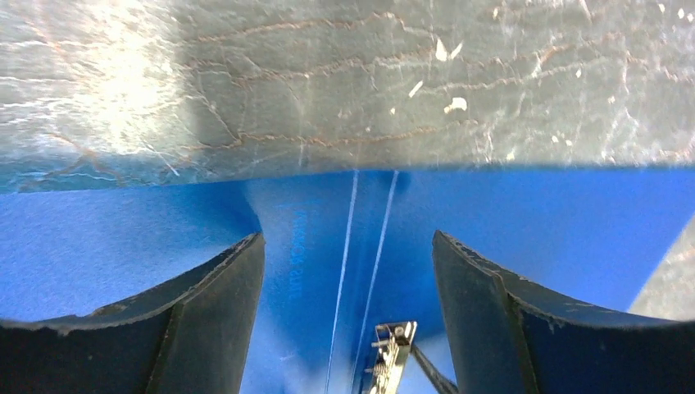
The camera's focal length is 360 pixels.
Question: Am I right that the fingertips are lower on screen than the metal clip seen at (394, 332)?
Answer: no

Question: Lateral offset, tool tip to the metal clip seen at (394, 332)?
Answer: right by 28 millimetres

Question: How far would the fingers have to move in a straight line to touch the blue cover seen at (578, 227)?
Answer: 165 millimetres

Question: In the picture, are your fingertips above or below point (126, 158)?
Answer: below

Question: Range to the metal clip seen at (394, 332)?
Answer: 224 millimetres

